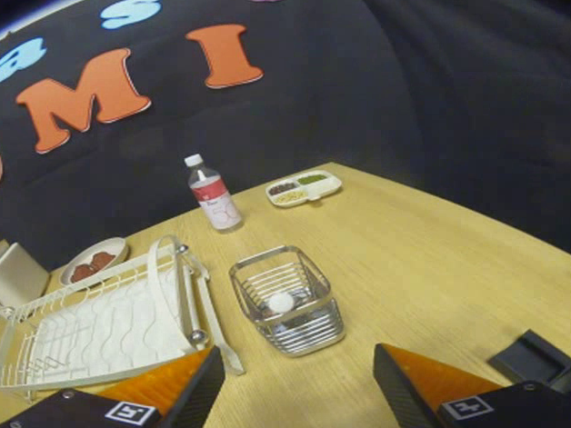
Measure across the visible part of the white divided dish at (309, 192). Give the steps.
Physical span: about 16.3 cm
Edges: (267, 196), (338, 179)
Apparent span = sqrt((338 - 267)^2 + (196 - 179)^2) = 73 px
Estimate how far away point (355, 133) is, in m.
0.788
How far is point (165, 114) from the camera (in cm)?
62.2
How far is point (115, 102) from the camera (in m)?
0.560
